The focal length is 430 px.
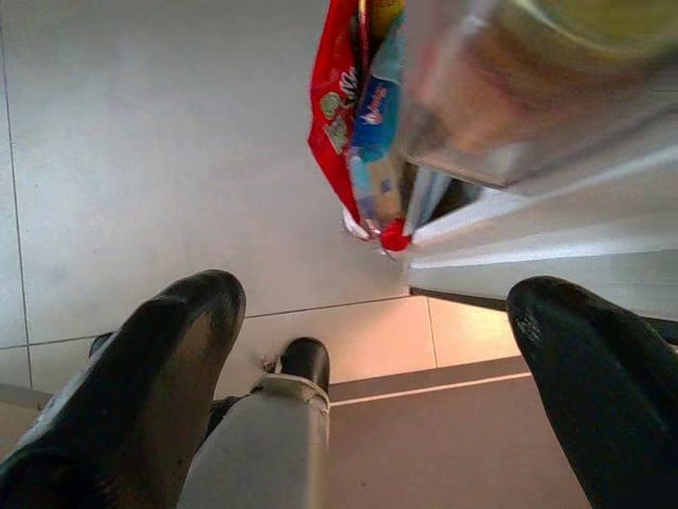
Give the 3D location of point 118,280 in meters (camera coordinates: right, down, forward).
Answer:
(-0.322, 0.043, 0.621)

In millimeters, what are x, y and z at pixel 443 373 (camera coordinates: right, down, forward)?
(156, 186, 648)

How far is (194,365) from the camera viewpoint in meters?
0.076

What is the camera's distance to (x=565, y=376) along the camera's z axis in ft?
0.268

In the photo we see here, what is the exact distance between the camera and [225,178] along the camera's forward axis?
2.067 feet

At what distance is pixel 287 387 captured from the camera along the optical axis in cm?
34.0

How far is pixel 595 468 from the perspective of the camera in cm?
7.5

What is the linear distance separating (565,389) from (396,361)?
57.8cm

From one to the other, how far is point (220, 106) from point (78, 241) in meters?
0.283

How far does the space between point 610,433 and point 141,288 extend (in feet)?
2.124

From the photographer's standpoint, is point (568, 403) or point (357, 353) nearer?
point (568, 403)

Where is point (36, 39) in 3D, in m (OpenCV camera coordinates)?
(-0.431, -0.299, 0.609)

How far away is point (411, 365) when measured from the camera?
64.3 centimetres

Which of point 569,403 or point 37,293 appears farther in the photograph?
point 37,293

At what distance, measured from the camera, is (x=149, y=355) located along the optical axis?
6.5 centimetres

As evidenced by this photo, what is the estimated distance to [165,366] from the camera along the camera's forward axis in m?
0.065

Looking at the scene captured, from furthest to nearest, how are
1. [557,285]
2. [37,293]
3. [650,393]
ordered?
[37,293] → [557,285] → [650,393]

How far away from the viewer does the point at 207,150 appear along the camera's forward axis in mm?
628

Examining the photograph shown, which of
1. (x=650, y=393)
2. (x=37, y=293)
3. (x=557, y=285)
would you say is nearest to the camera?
(x=650, y=393)

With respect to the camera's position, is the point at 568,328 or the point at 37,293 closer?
the point at 568,328

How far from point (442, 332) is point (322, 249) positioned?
0.221m

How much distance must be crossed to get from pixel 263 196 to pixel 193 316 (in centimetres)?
57.1

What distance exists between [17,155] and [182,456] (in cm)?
71.3
